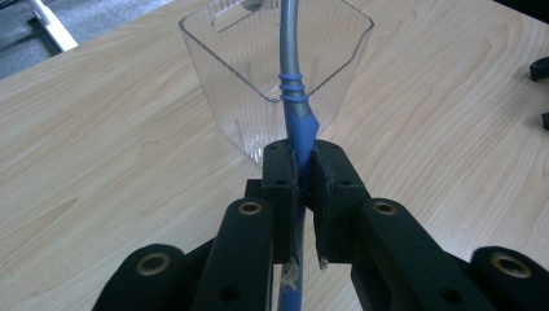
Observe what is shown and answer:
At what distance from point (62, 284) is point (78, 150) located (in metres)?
0.121

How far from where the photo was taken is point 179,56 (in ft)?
1.110

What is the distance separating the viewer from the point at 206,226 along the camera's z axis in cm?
23.1

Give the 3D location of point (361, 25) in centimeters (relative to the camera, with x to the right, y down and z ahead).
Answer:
(6.5, -9.8, 20.9)

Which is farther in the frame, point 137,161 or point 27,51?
point 27,51

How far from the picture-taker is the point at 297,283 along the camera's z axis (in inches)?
3.82

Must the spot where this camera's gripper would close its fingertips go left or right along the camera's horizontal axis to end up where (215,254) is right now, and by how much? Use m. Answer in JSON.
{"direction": "left", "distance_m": 0.022}

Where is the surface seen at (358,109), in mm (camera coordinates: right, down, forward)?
(88, -49, 297)

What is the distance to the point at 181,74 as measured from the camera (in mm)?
322

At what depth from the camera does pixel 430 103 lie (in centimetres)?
30.5

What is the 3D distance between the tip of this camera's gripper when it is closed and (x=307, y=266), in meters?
0.129

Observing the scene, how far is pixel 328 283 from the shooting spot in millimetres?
210

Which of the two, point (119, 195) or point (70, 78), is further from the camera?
point (70, 78)

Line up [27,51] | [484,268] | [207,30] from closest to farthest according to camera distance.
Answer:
[484,268] → [207,30] → [27,51]

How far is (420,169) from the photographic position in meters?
0.262

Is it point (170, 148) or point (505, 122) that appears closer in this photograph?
point (170, 148)

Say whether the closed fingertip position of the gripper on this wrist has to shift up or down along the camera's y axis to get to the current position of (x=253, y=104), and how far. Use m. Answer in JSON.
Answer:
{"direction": "up", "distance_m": 0.041}

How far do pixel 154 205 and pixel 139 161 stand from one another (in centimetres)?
5.0

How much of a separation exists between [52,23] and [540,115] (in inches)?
67.34

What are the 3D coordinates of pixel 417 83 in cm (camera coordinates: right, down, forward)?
(16.3, -8.2, 31.9)

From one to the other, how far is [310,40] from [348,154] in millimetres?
113

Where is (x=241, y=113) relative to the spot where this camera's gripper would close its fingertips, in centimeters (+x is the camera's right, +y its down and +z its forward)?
(-3.4, -3.9, 9.4)

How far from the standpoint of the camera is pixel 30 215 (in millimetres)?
235

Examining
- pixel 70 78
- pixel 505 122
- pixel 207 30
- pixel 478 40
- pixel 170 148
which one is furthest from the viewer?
pixel 478 40

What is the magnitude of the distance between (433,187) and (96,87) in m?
0.362

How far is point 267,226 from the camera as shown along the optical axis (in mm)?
67

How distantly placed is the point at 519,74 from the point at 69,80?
0.523 m
